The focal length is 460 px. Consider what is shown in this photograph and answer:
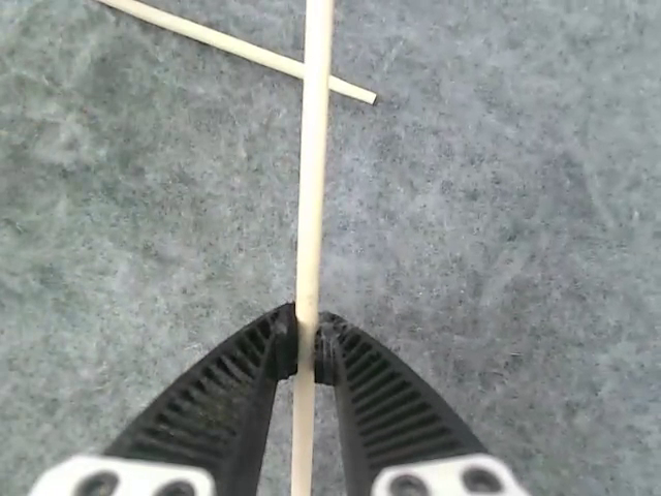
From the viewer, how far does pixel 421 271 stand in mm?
166

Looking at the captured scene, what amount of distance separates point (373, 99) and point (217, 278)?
0.091 meters

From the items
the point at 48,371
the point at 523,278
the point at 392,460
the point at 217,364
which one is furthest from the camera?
the point at 523,278

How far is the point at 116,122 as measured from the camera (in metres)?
0.172

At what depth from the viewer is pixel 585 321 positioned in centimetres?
16.5

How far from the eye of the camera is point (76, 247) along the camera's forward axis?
0.159m

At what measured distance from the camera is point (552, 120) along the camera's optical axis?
0.187m

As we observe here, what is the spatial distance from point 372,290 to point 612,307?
0.087 m

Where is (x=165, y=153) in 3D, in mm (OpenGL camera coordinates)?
(-64, 35, -171)

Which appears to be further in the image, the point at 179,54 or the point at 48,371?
the point at 179,54

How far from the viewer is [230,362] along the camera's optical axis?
0.346 feet

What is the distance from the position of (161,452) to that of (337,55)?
159 millimetres

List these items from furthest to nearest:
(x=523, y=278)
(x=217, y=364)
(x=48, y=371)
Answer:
(x=523, y=278)
(x=48, y=371)
(x=217, y=364)

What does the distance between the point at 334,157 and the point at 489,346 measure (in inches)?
3.47

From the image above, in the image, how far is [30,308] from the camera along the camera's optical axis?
0.501 ft

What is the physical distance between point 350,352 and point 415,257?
6.4 cm

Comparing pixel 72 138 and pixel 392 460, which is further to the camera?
pixel 72 138

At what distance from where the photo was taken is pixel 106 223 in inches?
6.38

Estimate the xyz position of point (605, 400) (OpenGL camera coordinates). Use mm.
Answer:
(90, -51, -158)

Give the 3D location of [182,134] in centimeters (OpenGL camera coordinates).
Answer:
(-5.9, 4.2, -17.3)

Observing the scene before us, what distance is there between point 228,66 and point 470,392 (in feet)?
0.491

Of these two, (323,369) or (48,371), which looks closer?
(323,369)

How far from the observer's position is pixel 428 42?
0.193 meters
